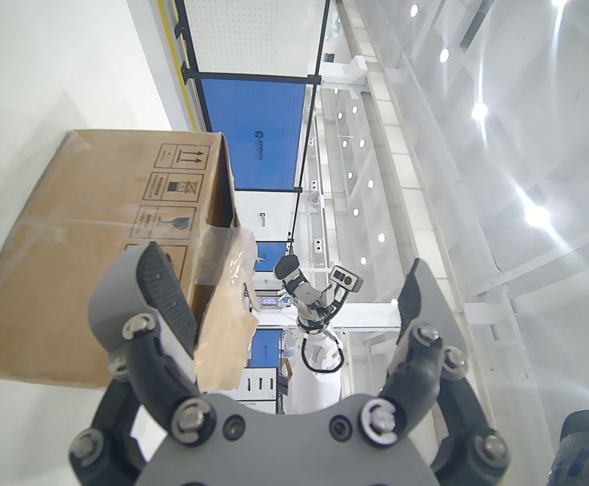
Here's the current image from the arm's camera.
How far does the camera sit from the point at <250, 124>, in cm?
255.0 centimetres, roughly.
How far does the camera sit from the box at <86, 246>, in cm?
18.7 centimetres, roughly.
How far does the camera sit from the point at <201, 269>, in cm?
18.8 centimetres, roughly.
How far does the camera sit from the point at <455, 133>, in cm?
491.4 centimetres, roughly.
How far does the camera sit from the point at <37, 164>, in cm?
21.4 centimetres, roughly.
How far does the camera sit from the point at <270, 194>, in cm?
344.3 centimetres, roughly.
